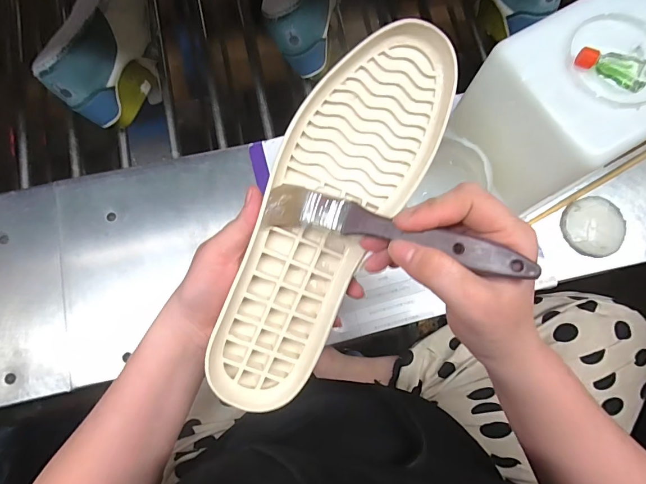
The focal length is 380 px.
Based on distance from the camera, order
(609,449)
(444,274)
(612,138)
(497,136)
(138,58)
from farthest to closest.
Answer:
(138,58) → (497,136) → (612,138) → (609,449) → (444,274)

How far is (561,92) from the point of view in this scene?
30.4 centimetres

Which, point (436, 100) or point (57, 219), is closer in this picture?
point (436, 100)

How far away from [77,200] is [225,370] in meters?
0.293

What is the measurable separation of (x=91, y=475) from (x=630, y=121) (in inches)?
18.93

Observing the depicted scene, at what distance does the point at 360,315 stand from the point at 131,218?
28.6cm

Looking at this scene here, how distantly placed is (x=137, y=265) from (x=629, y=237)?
1.845ft

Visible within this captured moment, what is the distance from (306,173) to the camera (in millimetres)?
285

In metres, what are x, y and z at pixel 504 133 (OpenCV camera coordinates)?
(0.168, -0.101, 0.352)

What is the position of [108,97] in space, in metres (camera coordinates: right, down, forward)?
(-0.255, -0.171, 0.451)

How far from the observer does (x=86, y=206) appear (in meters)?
0.436

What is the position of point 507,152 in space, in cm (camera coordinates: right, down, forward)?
(17.6, -8.5, 36.3)

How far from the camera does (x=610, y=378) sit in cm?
43.8

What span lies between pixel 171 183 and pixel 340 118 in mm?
254

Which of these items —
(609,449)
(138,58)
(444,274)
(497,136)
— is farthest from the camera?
(138,58)

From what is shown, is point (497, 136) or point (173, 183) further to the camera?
point (173, 183)

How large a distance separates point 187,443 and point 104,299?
0.184 meters

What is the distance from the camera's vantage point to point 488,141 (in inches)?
14.56

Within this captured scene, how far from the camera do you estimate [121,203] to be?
0.442m

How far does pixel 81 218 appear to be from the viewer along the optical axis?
0.432 metres

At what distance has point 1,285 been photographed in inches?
16.69

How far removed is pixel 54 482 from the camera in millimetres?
278
